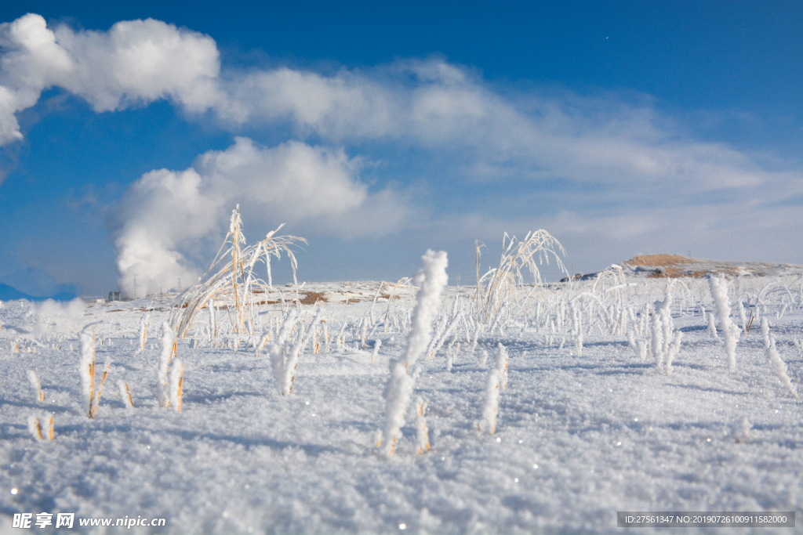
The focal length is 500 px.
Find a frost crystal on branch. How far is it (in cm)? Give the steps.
Location: (414, 345)
Edge pixels: (386, 454), (440, 252)
Span in the image = √((440 - 386)² + (454 - 252)²) = 209 px
Physical span ≈ 19.0 cm
Distance from the camera = focal length × physical span / span in the image = 500 × 19.0 / 209 = 45.5 cm
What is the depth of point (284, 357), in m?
0.627
